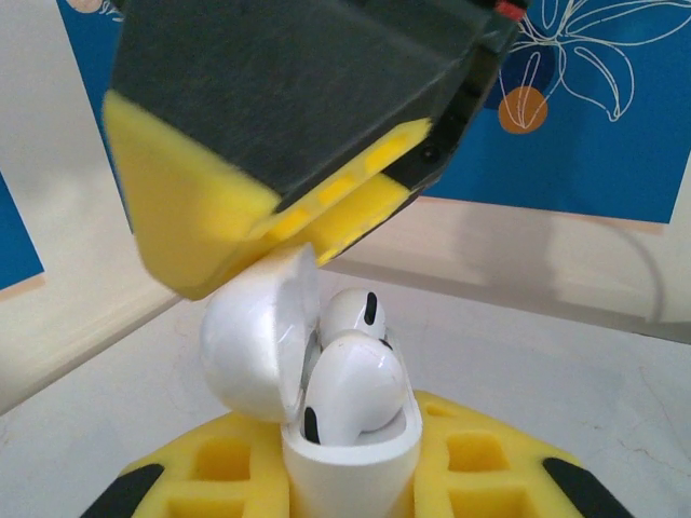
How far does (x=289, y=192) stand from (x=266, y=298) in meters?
0.016

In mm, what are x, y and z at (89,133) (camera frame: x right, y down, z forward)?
(-332, -161, 542)

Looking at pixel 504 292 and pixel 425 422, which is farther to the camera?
pixel 504 292

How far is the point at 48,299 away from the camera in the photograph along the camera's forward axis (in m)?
0.533

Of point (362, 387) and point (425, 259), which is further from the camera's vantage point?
point (425, 259)

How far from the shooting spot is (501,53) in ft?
0.291

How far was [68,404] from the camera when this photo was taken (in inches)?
19.40

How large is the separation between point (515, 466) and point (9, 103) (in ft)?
1.976

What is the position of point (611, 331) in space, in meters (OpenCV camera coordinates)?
(0.340, 0.094, 0.539)

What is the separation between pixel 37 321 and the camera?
52.6 cm

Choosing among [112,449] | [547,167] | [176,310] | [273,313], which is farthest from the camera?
[176,310]

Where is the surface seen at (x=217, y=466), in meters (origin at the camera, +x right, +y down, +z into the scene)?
(-0.021, 0.033, 0.067)

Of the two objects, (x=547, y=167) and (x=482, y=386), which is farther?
(x=547, y=167)

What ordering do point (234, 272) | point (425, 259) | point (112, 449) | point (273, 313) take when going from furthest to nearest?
point (425, 259) → point (112, 449) → point (234, 272) → point (273, 313)

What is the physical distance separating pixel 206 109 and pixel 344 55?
23 mm

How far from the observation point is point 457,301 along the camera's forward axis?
2.063 ft

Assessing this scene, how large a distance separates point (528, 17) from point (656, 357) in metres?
0.433

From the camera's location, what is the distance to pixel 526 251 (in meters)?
0.631

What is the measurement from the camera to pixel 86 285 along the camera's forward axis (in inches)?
22.60

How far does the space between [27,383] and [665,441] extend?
71.2 cm

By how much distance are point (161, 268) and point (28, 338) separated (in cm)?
57.0

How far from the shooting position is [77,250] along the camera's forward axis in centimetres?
55.5

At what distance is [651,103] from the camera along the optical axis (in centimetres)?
48.4
